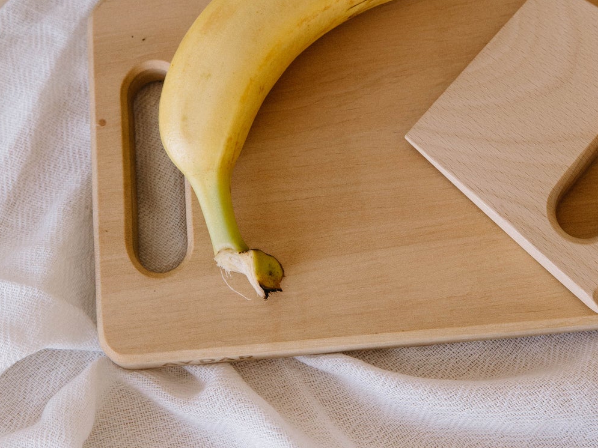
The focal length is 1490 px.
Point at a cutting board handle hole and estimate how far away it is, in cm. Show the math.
Pixel: (155, 189)
Edge pixels: (143, 82), (164, 271)
Size in the image = √((164 − 143)² + (271 − 82)²) = 190 px
Actual size ≈ 8.4 cm
Distance = focal length × actual size / size in the image = 1490 × 8.4 / 190 = 65.9 cm
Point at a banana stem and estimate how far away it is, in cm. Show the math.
Pixel: (232, 237)
Edge pixels: (190, 178), (267, 296)
Size in the image = √((267 − 190)² + (296 − 178)²) = 141 px
Actual size ≈ 5.7 cm
Distance = focal length × actual size / size in the image = 1490 × 5.7 / 141 = 60.2 cm
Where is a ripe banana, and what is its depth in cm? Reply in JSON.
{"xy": [280, 35], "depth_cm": 63.2}
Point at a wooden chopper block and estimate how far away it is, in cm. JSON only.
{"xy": [387, 191], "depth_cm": 63.7}
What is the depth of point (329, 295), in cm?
62.1
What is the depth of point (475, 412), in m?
0.627
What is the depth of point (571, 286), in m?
0.612
